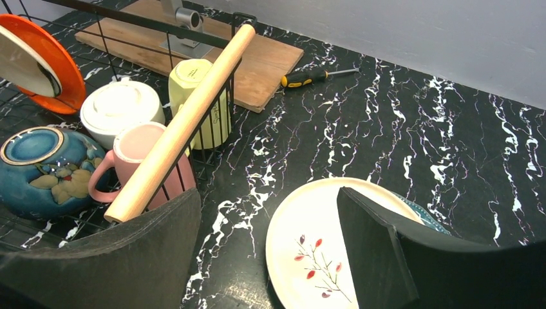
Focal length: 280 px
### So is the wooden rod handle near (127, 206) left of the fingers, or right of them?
Looks like left.

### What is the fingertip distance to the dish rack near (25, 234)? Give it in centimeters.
37.1 centimeters in a straight line.

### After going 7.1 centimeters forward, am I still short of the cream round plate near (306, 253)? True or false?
false

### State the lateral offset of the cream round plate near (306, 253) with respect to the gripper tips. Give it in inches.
Estimate: 1.6 inches right.

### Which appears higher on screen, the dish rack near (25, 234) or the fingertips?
The fingertips are higher in the picture.

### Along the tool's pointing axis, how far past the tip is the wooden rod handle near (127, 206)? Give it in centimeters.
0.7 centimeters in the pointing direction.

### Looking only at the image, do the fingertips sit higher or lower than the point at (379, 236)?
The fingertips are higher in the image.

